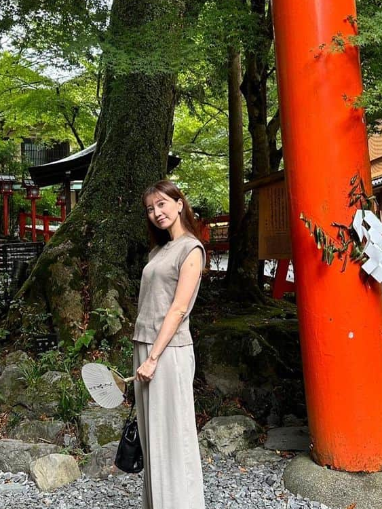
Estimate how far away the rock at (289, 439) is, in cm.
458.2
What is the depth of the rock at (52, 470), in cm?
402.0
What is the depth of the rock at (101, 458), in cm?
422.7
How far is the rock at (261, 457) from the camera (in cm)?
428.5
